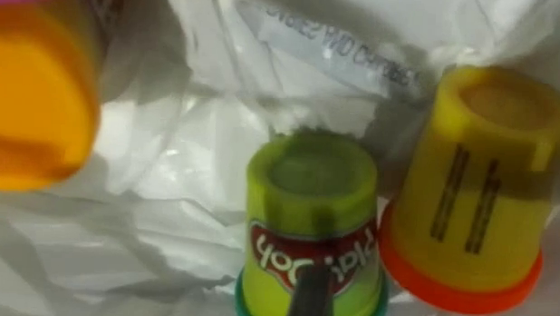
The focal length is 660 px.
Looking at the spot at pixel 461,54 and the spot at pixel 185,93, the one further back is the spot at pixel 185,93.
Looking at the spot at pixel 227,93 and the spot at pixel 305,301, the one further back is the spot at pixel 227,93.
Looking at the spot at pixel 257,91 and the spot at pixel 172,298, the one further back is the spot at pixel 172,298.
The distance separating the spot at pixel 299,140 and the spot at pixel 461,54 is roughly 5.4 centimeters.
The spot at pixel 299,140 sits 19.7 centimeters from the camera.
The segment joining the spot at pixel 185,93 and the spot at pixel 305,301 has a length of 8.6 centimeters.
